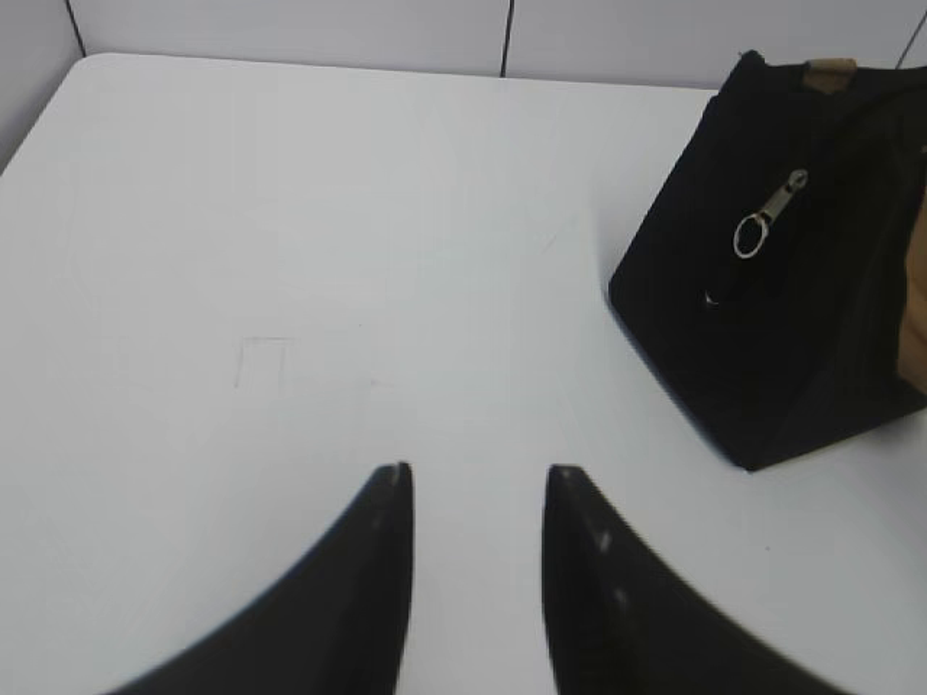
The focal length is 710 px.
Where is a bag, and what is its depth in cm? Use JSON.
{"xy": [758, 288], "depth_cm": 34.2}
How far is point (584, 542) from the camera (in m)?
0.091
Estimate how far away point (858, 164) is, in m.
0.289
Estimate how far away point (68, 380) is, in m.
0.397
